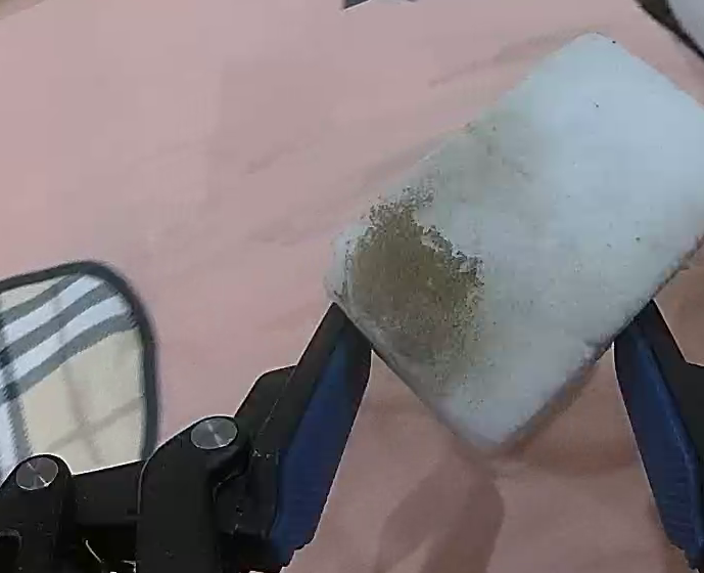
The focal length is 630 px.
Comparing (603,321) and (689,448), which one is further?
(603,321)

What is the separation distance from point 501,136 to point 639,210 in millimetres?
29

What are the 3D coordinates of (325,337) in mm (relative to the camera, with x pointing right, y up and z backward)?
(-5, -9, -109)

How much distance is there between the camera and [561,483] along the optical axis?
152mm

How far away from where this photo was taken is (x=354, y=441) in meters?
0.17

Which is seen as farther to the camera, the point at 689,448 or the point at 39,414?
the point at 39,414

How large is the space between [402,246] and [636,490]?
0.10 metres

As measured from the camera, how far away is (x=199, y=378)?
17.9cm

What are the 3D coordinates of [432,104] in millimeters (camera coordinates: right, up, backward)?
(28, 64, -217)

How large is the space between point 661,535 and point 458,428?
0.279 feet

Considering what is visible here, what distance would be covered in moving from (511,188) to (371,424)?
3.29 inches

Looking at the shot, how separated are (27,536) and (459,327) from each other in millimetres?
74

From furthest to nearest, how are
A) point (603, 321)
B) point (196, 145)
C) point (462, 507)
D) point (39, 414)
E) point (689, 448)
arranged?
point (196, 145), point (39, 414), point (462, 507), point (603, 321), point (689, 448)

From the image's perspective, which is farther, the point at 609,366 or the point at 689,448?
the point at 609,366

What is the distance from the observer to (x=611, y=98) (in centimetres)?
11.0

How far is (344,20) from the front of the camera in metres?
0.24

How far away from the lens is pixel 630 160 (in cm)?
10.5

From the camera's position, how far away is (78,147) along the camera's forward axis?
0.23 metres

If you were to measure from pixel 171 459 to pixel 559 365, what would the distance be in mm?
61

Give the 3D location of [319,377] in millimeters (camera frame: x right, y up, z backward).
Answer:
(-5, -14, -100)

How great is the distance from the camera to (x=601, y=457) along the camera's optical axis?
15.3 cm

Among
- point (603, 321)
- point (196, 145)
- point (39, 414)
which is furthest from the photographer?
point (196, 145)

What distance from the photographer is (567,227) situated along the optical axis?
0.340 feet
